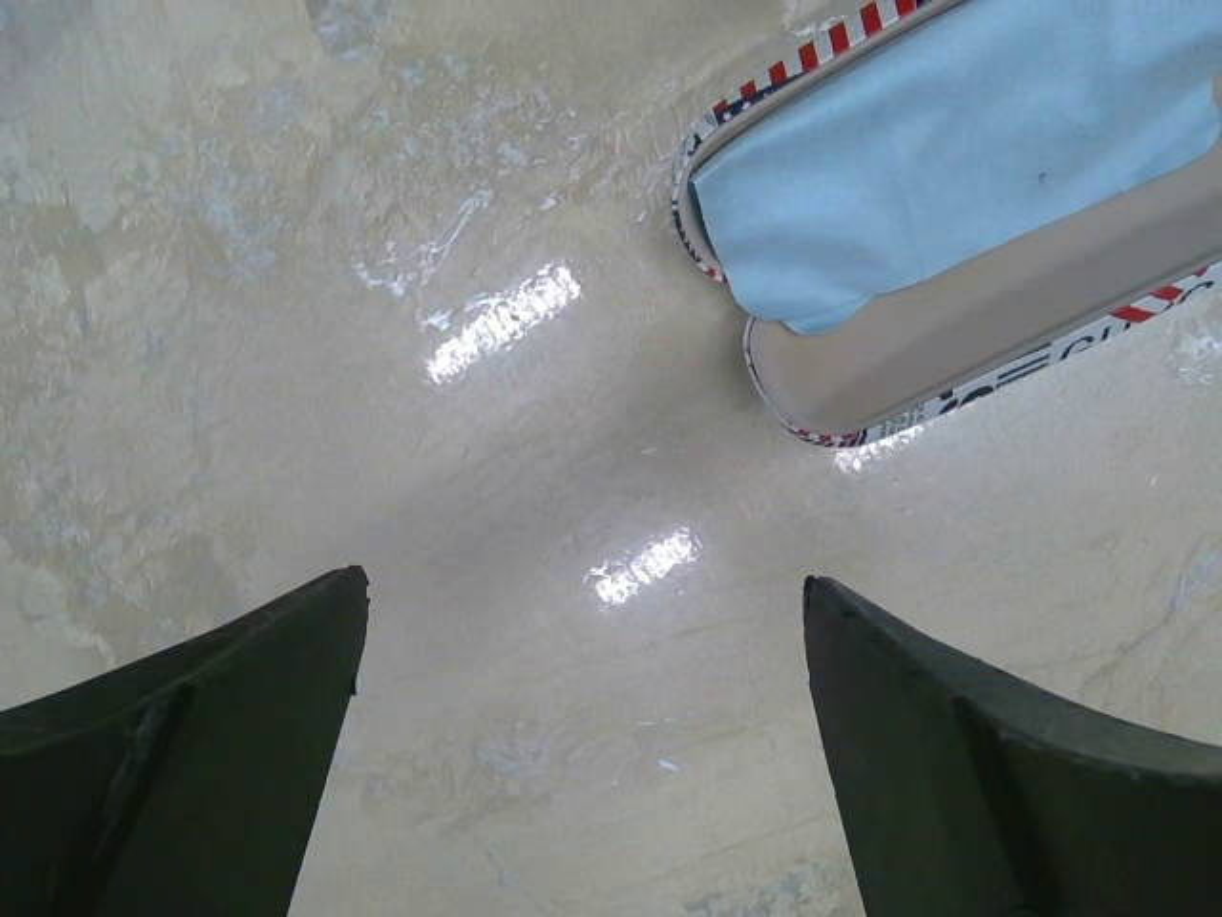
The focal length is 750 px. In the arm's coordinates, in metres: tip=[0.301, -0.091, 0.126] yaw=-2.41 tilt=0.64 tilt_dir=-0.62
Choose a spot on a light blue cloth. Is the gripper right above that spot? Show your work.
Light blue cloth: pixel (1012, 113)
Going straight down, the gripper lands at: (646, 464)
Error right in the image ≈ 0.100 m
Error up in the image ≈ 0.107 m
Image right, in the arm's axes = (cos(yaw), sin(yaw)) = (cos(-2.41), sin(-2.41)) = (-0.744, -0.668)
Image up, in the arm's axes = (-sin(yaw), cos(yaw)) = (0.668, -0.744)
Move = error right · image right + error up · image up = 0.100 · (-0.744, -0.668) + 0.107 · (0.668, -0.744) = (-0.003, -0.146) m
Goal = tip + move = (0.301, -0.091) + (-0.003, -0.146) = (0.298, -0.237) m
Distance to move = √((-0.003)² + (-0.146)²) = 0.146 m
Lined up (within 0.02 m)? 0.146 ≥ 0.02, so no
